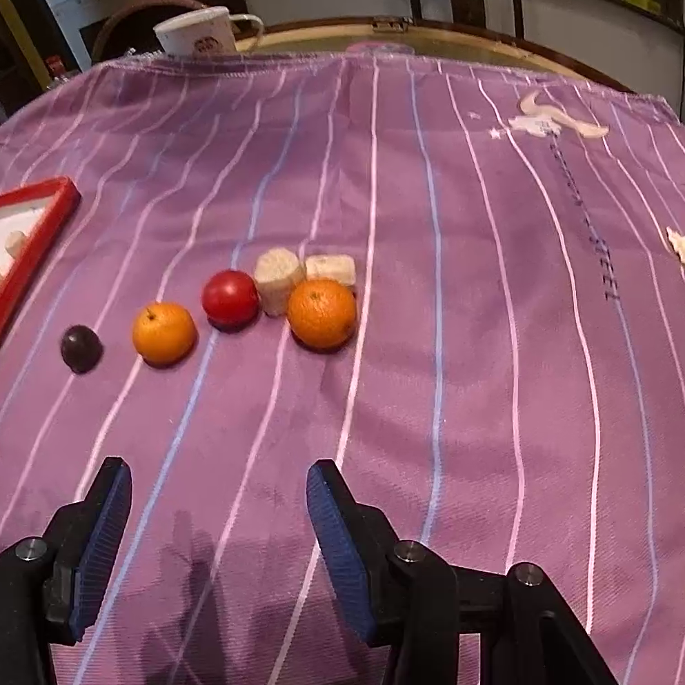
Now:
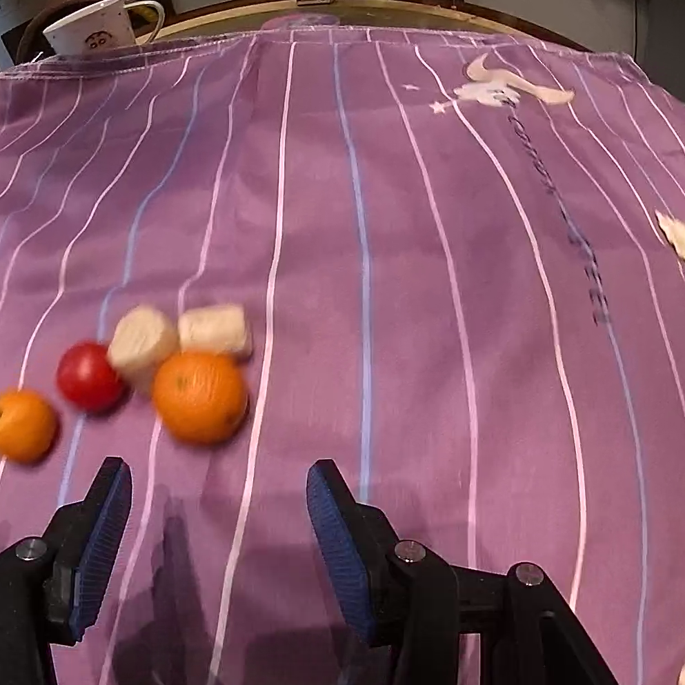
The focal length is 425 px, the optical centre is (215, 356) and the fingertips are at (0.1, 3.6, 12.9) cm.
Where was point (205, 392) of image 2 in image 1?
[331, 306]
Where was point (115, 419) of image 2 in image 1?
[244, 335]
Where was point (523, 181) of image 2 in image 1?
[557, 195]
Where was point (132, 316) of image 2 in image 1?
[272, 253]
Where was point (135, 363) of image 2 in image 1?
[276, 284]
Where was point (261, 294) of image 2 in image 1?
[363, 253]
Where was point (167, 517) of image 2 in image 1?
[285, 414]
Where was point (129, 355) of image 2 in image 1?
[271, 278]
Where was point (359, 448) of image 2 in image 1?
[434, 363]
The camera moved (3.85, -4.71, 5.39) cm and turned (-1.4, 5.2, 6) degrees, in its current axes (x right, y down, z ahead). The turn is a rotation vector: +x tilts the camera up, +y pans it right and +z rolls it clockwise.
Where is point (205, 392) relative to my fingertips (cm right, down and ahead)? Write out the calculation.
Same point in image 1: (331, 306)
Lens distortion: small
Without the rotation = (331, 306) rotated by (1.4, -5.2, -6) degrees = (285, 287)
Shift in y = 287 - 392 = -105 px
Pixels from centre = 287 - 356 = -69 px
Depth = (focal length * move down - pixels from centre * move ahead) / shift = (425 * (-4.71) - (-69) * 5.39) / (-105) = (-2001.75 - (-371.91)) / (-105) = -1629.84 / (-105) = 15.5 cm
Right of the camera = (x - centre x) * depth / focal length = (205 - 215) * 15.5 / 425 = -0.4 cm
Down from the camera = (y - centre y) * depth / focal length = (392 - 356) * 15.5 / 425 = 1.3 cm
From the fingertips = (right, down, depth) - fingertips = (-0.4, 1.3, 15.5) - (0.1, 3.6, 12.9) = (-0.5, -2.3, 2.6) cm
Between the fingers? no
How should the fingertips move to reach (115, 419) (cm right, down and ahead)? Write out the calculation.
Same point in image 1: (244, 335)
Lens distortion: small
Without the rotation = (244, 335) rotated by (1.4, -5.2, -6) degrees = (203, 324)
Shift in y = 324 - 419 = -95 px
Pixels from centre = 324 - 356 = -32 px
Depth = (focal length * move down - pixels from centre * move ahead) / shift = (425 * (-4.71) - (-32) * 5.39) / (-95) = (-2001.75 - (-172.48)) / (-95) = -1829.27 / (-95) = 19.3 cm
Right of the camera: about -4.7 cm
Down from the camera: about 2.9 cm
From the fingertips = (right, down, depth) - fingertips = (-4.7, 2.9, 19.3) - (0.1, 3.6, 12.9) = (-4.8, -0.7, 6.4) cm
Between the fingers? no
